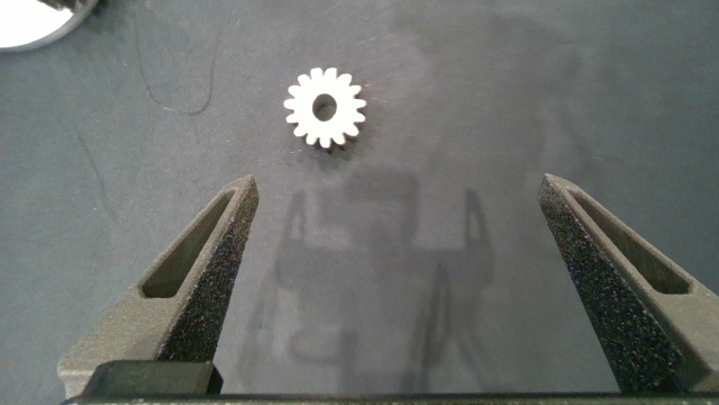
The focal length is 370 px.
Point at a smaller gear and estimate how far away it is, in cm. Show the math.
Position in the image: (326, 116)
Edges: (325, 71), (325, 147)
Span in pixels = 147 - 71 = 76 px
Physical span ≈ 4.1 cm
Distance from the camera = focal length · physical span / span in pixels = 370 · 4.1 / 76 = 20.0 cm
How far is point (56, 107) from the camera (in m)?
0.22
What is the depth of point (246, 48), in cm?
21.7
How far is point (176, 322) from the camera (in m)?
0.07
